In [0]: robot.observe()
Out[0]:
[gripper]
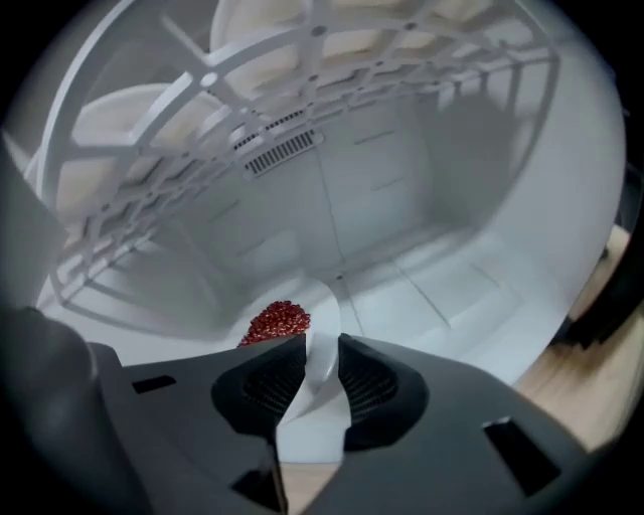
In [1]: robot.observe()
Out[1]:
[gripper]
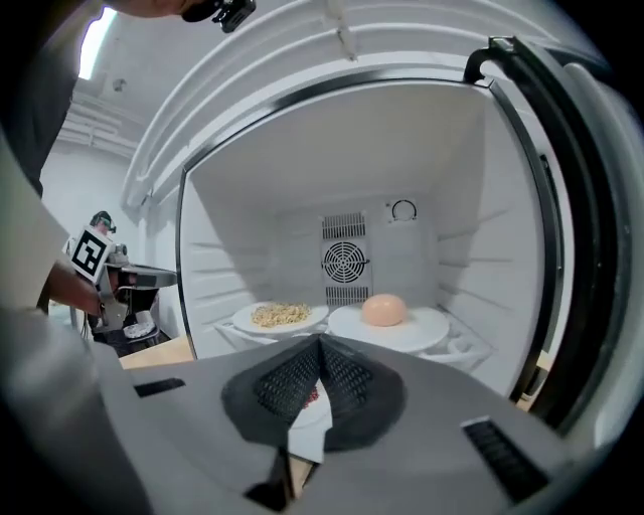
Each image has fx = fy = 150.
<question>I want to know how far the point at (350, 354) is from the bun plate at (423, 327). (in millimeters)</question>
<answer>154 millimeters</answer>
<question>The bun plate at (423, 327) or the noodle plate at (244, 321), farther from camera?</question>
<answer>the noodle plate</answer>
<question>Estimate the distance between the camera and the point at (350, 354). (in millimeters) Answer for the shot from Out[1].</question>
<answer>74 millimeters</answer>
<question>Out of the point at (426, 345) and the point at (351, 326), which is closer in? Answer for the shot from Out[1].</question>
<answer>the point at (426, 345)</answer>
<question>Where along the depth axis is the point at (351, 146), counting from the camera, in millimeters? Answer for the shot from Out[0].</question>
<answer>144 millimeters</answer>
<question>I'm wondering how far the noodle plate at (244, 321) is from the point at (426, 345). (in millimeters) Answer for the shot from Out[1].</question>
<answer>242 millimeters</answer>
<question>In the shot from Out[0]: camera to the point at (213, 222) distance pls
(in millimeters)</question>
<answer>166 millimeters</answer>
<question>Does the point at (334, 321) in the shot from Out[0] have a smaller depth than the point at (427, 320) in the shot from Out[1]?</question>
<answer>yes</answer>
